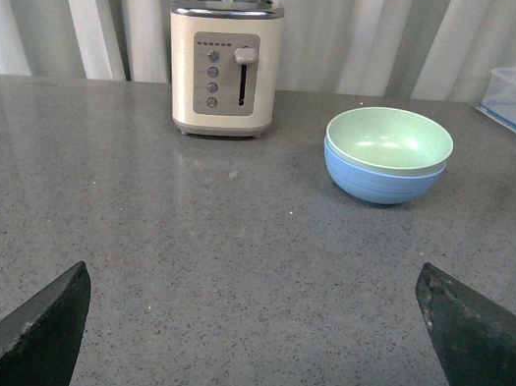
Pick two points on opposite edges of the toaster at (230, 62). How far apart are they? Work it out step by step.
True span ≈ 14.0 cm
Edge pixels: (172, 60), (277, 64)
Apparent span = sqrt((277 - 172)^2 + (64 - 60)^2) = 105 px
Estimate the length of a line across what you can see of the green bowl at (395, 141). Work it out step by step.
True span ≈ 13.3 cm
Edge pixels: (326, 131), (452, 150)
Apparent span = sqrt((452 - 326)^2 + (150 - 131)^2) = 127 px
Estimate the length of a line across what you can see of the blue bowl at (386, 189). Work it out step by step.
True span ≈ 10.9 cm
Edge pixels: (326, 165), (429, 187)
Apparent span = sqrt((429 - 326)^2 + (187 - 165)^2) = 105 px
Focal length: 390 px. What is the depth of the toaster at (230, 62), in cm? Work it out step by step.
Depth = focal length * true span / apparent span = 390 * 14.0 / 105 = 52.0 cm
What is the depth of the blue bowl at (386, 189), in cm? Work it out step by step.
Depth = focal length * true span / apparent span = 390 * 10.9 / 105 = 40.5 cm
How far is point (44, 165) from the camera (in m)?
0.504
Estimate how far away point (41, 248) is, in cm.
37.1
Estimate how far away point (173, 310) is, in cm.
31.5
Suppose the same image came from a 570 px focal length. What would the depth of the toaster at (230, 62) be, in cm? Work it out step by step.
Depth = focal length * true span / apparent span = 570 * 14.0 / 105 = 76.0 cm
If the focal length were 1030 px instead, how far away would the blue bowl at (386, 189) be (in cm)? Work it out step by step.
Depth = focal length * true span / apparent span = 1030 * 10.9 / 105 = 106.9 cm
